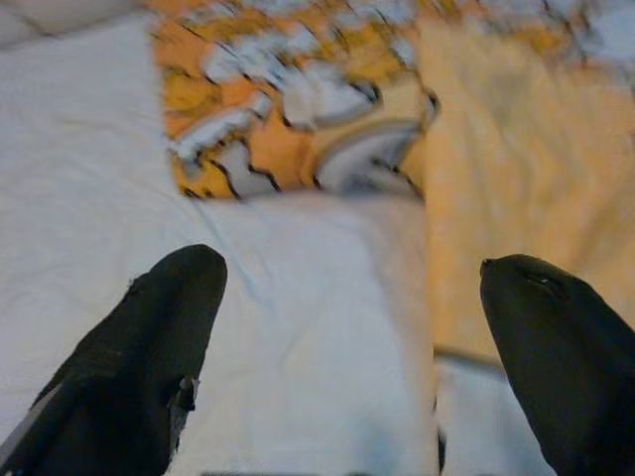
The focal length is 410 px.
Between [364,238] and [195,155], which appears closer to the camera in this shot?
[364,238]

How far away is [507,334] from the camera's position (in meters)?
0.089

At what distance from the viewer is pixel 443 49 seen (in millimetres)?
372

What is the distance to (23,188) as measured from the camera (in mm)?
484

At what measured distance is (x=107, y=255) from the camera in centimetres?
38.1

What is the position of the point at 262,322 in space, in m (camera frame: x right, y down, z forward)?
(-0.044, 0.065, 0.307)

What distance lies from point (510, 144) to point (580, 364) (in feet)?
0.908

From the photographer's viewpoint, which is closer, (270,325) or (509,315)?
(509,315)

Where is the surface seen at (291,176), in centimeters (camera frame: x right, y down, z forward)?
(-2.9, -5.9, 38.7)

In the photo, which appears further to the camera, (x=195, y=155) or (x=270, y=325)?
(x=195, y=155)

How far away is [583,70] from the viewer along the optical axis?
1.572 ft

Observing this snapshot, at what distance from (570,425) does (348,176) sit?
12.32 inches

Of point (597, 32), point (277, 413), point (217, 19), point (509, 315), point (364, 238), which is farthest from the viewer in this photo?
point (217, 19)

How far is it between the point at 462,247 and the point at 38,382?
1.052 feet

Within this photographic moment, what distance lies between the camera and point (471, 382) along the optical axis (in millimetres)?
234

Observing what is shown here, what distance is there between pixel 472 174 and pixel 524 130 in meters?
0.077

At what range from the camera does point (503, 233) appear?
0.277m

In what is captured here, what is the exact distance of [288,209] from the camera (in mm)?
391

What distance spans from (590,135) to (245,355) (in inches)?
12.74

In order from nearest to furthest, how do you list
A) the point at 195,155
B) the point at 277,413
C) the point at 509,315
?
the point at 509,315 < the point at 277,413 < the point at 195,155

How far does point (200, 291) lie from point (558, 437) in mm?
74

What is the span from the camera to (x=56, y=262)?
38.5 centimetres

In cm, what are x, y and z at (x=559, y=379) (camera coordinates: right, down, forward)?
(4.3, 2.5, 7.2)
